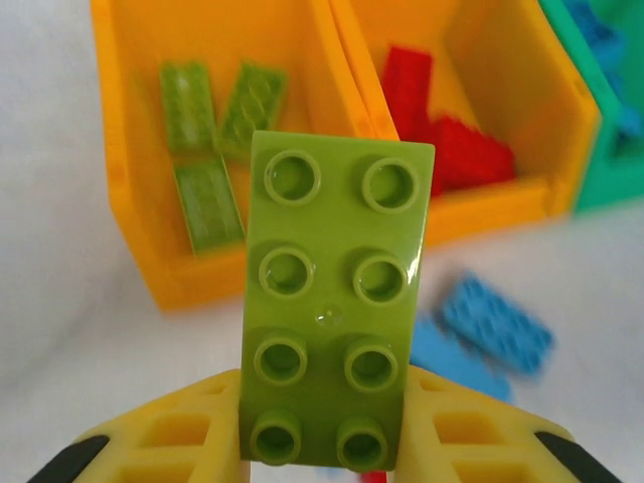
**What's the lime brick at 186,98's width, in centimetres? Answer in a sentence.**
The physical width of the lime brick at 186,98 comes out to 3.1 centimetres.

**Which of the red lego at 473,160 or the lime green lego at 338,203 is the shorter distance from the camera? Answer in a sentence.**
Comparing the red lego at 473,160 with the lime green lego at 338,203, the nearer to the camera is the lime green lego.

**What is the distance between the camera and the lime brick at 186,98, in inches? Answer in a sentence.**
Seen from the camera, the lime brick at 186,98 lies at a depth of 10.1 inches.

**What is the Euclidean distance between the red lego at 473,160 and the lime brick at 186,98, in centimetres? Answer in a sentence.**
The direct distance between the red lego at 473,160 and the lime brick at 186,98 works out to 18.6 centimetres.

